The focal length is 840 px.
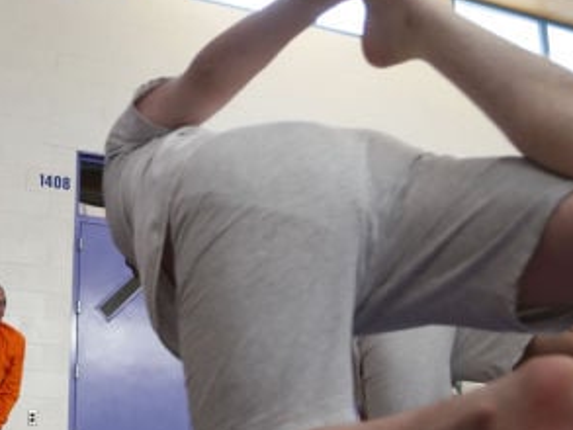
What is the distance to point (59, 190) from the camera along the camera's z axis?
6.16m

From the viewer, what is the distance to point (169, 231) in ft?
3.67

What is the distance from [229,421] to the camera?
96cm

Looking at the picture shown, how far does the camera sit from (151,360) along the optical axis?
635 cm

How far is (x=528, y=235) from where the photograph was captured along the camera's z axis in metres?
0.96

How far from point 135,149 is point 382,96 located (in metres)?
6.76

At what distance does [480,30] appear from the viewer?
105cm

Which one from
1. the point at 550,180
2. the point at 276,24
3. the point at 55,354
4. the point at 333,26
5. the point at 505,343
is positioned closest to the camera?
the point at 550,180

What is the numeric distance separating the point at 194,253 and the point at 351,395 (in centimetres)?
26

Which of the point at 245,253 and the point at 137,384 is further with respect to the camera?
the point at 137,384

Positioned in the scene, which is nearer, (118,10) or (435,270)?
(435,270)

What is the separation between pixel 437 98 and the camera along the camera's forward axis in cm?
828

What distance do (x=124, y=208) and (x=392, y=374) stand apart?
93cm

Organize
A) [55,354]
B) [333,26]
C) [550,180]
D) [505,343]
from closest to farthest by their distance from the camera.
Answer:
[550,180] → [505,343] → [55,354] → [333,26]

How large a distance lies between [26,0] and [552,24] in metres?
5.61

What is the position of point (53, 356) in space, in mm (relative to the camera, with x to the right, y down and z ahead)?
(-1669, 1021, 5860)

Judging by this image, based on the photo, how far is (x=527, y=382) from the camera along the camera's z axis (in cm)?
75

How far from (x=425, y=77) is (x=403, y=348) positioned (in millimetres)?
6572

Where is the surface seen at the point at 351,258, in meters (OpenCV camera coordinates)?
(0.07, 0.05, 1.00)

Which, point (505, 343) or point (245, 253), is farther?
point (505, 343)

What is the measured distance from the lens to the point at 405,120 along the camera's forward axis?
8.00 metres

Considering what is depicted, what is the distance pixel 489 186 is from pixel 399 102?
7.15 meters
